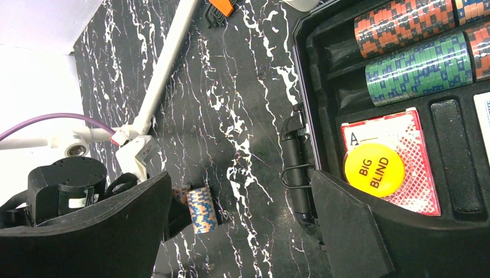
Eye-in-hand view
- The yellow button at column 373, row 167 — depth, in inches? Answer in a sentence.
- The image puts the yellow button at column 373, row 167 at a depth of 8.7 inches.
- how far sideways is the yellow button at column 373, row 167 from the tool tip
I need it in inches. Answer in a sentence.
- The side offset from the fingertips to the yellow button at column 373, row 167 works out to 4.6 inches right.
